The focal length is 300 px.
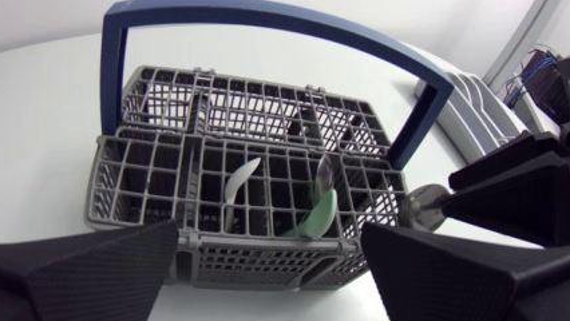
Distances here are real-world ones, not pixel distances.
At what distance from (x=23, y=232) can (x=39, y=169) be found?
0.08 metres

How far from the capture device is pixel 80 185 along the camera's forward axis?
264 millimetres

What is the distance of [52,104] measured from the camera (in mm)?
309

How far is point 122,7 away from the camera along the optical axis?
0.12 m

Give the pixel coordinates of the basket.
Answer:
[241, 189]

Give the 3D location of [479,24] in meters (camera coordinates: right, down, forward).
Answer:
(0.764, -0.517, 0.914)

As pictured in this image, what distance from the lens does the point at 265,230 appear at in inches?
6.88

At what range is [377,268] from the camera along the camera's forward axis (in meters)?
0.09

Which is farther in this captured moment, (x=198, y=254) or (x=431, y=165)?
(x=431, y=165)

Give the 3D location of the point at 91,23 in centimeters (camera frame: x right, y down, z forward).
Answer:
(-34.2, -24.4, 41.9)

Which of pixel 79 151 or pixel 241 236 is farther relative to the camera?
pixel 79 151

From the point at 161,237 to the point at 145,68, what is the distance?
0.609ft

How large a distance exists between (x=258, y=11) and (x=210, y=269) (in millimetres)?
171

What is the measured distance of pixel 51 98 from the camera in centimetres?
31.5

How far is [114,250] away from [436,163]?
1.623ft

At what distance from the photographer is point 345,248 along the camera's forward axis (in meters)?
0.18

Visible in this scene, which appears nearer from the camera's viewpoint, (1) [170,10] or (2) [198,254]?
(1) [170,10]

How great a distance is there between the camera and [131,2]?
0.398 feet
